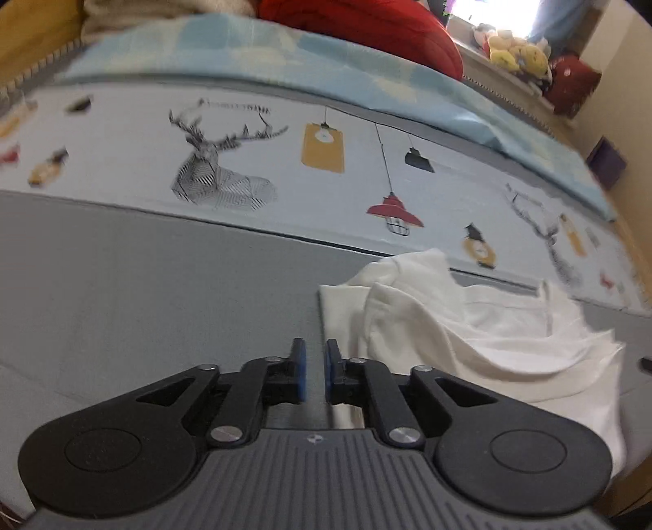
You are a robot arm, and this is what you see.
(1) Hey, which is nearer the camera, pixel column 117, row 366 or pixel column 100, row 266? Format: JSON
Solution: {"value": "pixel column 117, row 366"}
(2) Which sits closer to the camera, pixel column 95, row 131 or pixel column 257, row 262, in this frame? Format: JSON
Solution: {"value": "pixel column 257, row 262"}
(3) Need to know if pixel column 185, row 27 is further from the camera than pixel column 108, row 208. Format: JSON
Solution: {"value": true}
(4) What's the depth to pixel column 78, row 241 (cm)? Format: JSON
Solution: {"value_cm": 23.3}
(5) Please compute the straight-line distance between pixel column 95, row 131 and pixel column 108, row 208. (in cm) Format: JSON
Solution: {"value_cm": 18.4}
(6) Estimate the distance that separates pixel column 100, row 266 and pixel column 78, row 241. (in cm) Format: JSON
Solution: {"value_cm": 4.7}
